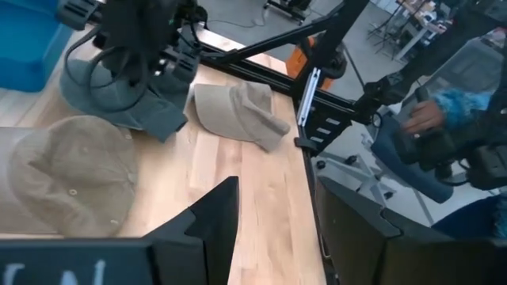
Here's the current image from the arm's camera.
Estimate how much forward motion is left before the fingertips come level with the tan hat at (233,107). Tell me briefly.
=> Still 16.6 inches.
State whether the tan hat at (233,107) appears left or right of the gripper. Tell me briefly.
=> Left, I think.
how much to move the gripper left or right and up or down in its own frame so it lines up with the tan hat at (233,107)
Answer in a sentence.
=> It's 2.3 inches to the left and 2.0 inches down.
